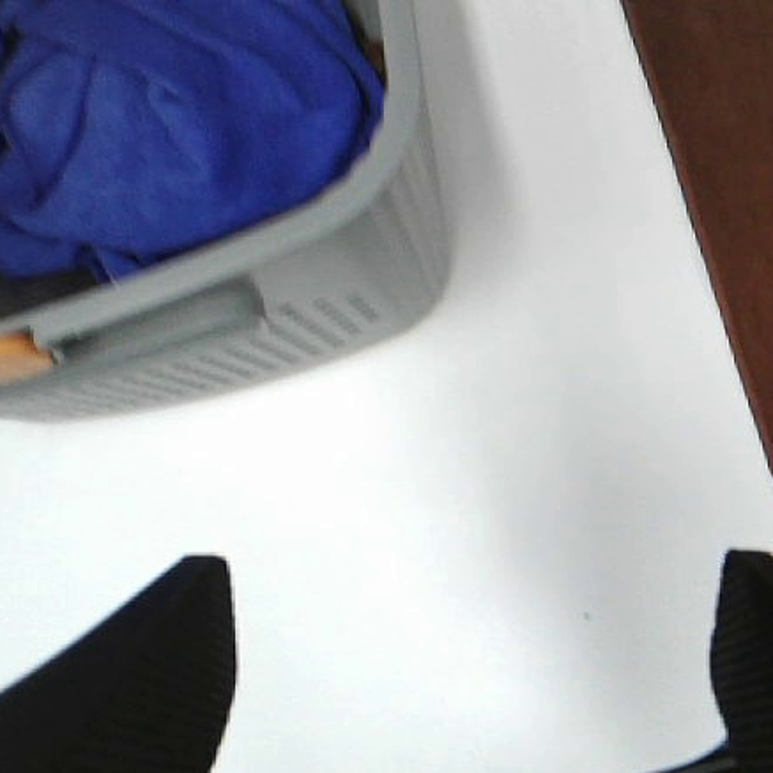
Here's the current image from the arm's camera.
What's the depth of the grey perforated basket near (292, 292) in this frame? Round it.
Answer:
28 cm
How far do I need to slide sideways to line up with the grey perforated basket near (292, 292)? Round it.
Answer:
Left: 5 cm
